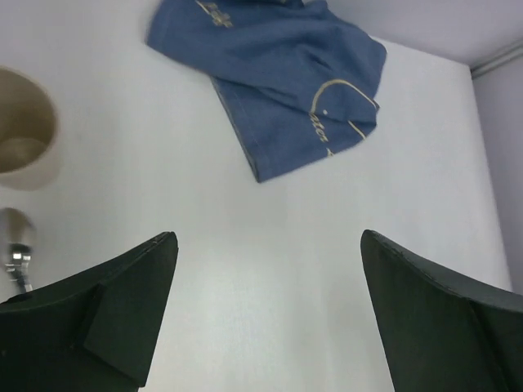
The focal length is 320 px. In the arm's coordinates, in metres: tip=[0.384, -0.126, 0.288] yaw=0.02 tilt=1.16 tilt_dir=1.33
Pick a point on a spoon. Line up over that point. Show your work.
Spoon: pixel (16, 249)
Going straight down, the gripper lands at: (156, 255)
Gap right in the image ≈ -0.135 m
Gap up in the image ≈ 0.004 m
Image right, in the arm's axes = (cos(yaw), sin(yaw)) = (cos(0.02), sin(0.02)) = (1.000, 0.020)
Image up, in the arm's axes = (-sin(yaw), cos(yaw)) = (-0.020, 1.000)
Move = gap right * image right + gap up * image up = -0.135 * (1.000, 0.020) + 0.004 * (-0.020, 1.000) = (-0.135, 0.001) m
Goal = tip + move = (0.384, -0.126) + (-0.135, 0.001) = (0.249, -0.125) m
Distance to move = sqrt((-0.135)^2 + 0.001^2) = 0.135 m
Already lined up (within 0.02 m)? 0.135 >= 0.02, so no
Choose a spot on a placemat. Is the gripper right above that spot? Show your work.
Placemat: pixel (278, 77)
Going straight down, the gripper lands at: (156, 255)
Gap right in the image ≈ 0.159 m
Gap up in the image ≈ 0.272 m
Image right, in the arm's axes = (cos(yaw), sin(yaw)) = (cos(0.02), sin(0.02)) = (1.000, 0.020)
Image up, in the arm's axes = (-sin(yaw), cos(yaw)) = (-0.020, 1.000)
Move = gap right * image right + gap up * image up = 0.159 * (1.000, 0.020) + 0.272 * (-0.020, 1.000) = (0.154, 0.275) m
Goal = tip + move = (0.384, -0.126) + (0.154, 0.275) = (0.538, 0.149) m
Distance to move = sqrt(0.154^2 + 0.275^2) = 0.315 m
Lined up (within 0.02 m)? 0.315 >= 0.02, so no
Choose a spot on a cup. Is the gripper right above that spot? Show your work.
Cup: pixel (24, 131)
Going straight down, the gripper lands at: (156, 255)
Gap right in the image ≈ -0.143 m
Gap up in the image ≈ 0.123 m
Image right, in the arm's axes = (cos(yaw), sin(yaw)) = (cos(0.02), sin(0.02)) = (1.000, 0.020)
Image up, in the arm's axes = (-sin(yaw), cos(yaw)) = (-0.020, 1.000)
Move = gap right * image right + gap up * image up = -0.143 * (1.000, 0.020) + 0.123 * (-0.020, 1.000) = (-0.145, 0.120) m
Goal = tip + move = (0.384, -0.126) + (-0.145, 0.120) = (0.239, -0.006) m
Distance to move = sqrt((-0.145)^2 + 0.120^2) = 0.188 m
Lined up (within 0.02 m)? 0.188 >= 0.02, so no
